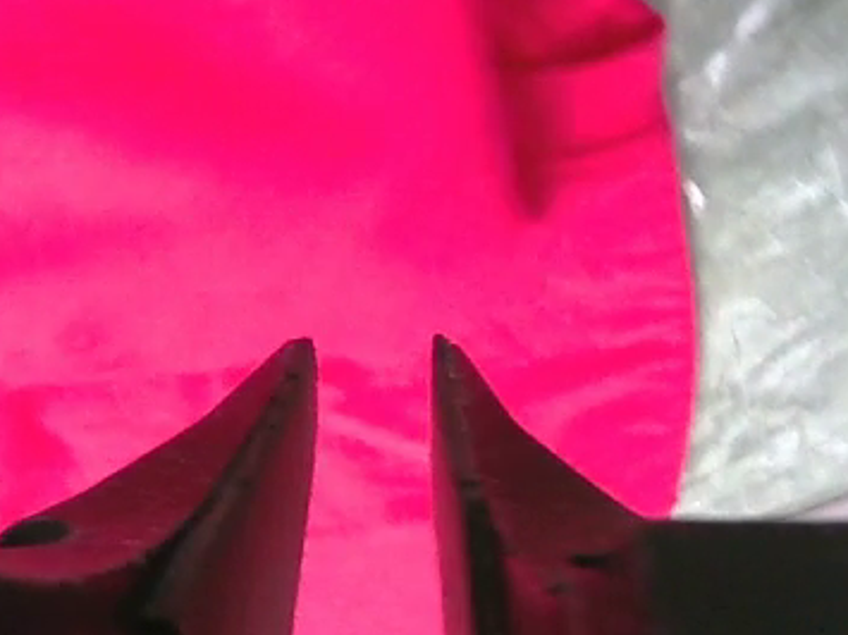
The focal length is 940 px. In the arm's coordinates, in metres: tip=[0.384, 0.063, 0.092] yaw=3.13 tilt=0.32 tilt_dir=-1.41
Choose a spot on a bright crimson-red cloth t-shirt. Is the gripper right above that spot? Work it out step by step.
Bright crimson-red cloth t-shirt: pixel (101, 39)
Spot straight below the gripper: (403, 156)
Offset right in the image ~ -0.063 m
Offset up in the image ~ 0.028 m
Image right, in the arm's axes = (cos(yaw), sin(yaw)) = (cos(3.13), sin(3.13)) = (-1.000, 0.012)
Image up, in the arm's axes = (-sin(yaw), cos(yaw)) = (-0.012, -1.000)
Move = offset right * image right + offset up * image up = -0.063 * (-1.000, 0.012) + 0.028 * (-0.012, -1.000) = (0.063, -0.029) m
Target = tip + move = (0.384, 0.063) + (0.063, -0.029) = (0.447, 0.034) m
Distance to move = sqrt(0.063**2 + (-0.029)**2) = 0.069 m
Lined up (within 0.02 m)? 0.069 >= 0.02, so no
